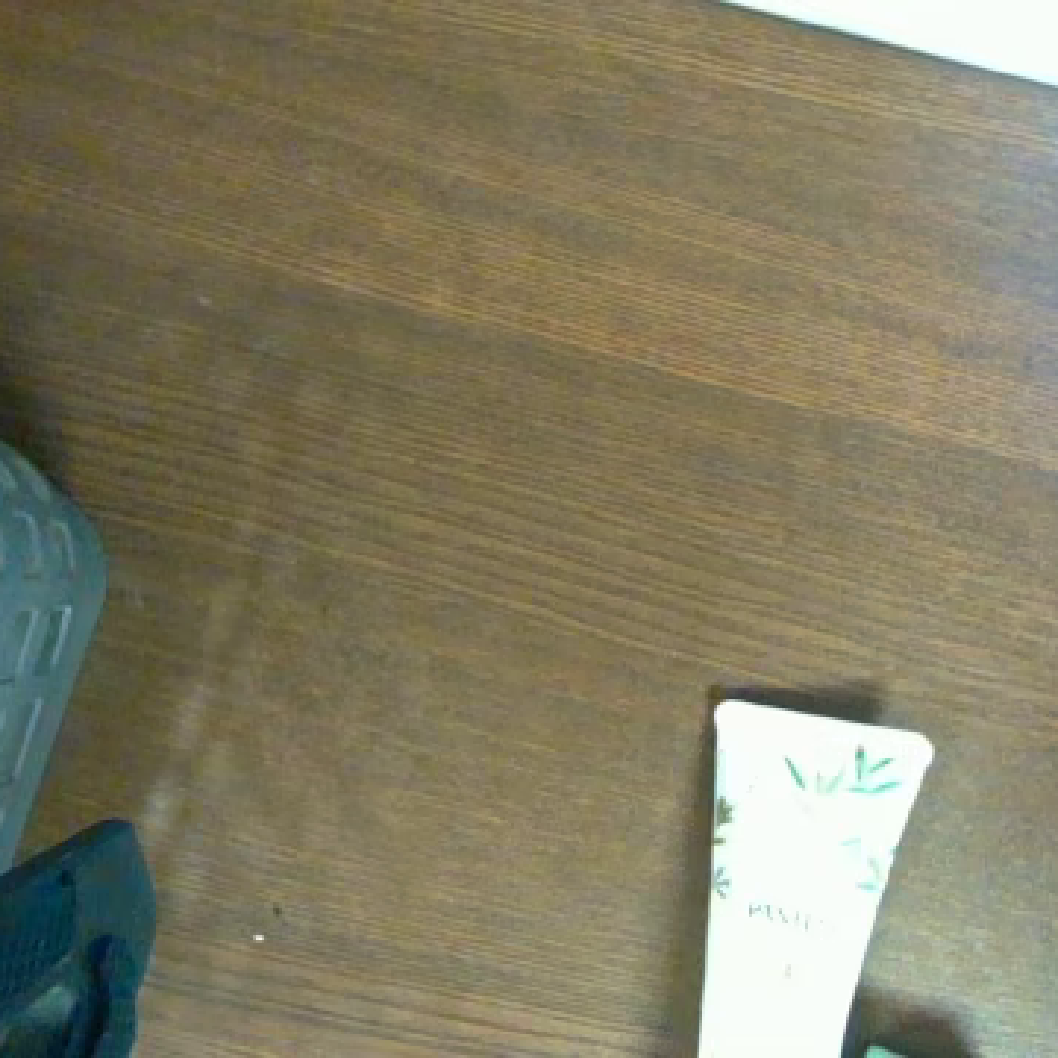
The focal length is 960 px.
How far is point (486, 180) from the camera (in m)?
0.37
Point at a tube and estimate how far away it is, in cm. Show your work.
Pixel: (818, 777)
Opposite edges: (713, 879), (883, 887)
Size in pixels = √((883 - 713)² + (887 - 879)²) = 170 px
True size ≈ 5.8 cm
Depth = focal length × true size / size in pixels = 960 × 5.8 / 170 = 32.8 cm
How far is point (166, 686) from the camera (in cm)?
35.3
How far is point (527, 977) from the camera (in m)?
0.35
